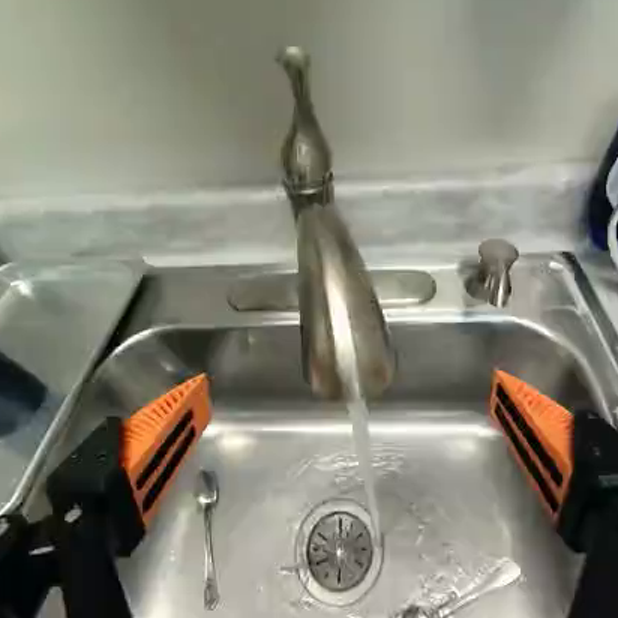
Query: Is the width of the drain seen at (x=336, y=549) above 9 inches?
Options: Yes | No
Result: No
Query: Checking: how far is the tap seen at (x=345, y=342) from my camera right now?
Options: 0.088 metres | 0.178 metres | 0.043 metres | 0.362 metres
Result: 0.178 metres
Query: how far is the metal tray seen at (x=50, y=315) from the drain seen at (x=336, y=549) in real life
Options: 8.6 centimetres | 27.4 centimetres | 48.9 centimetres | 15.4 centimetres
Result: 48.9 centimetres
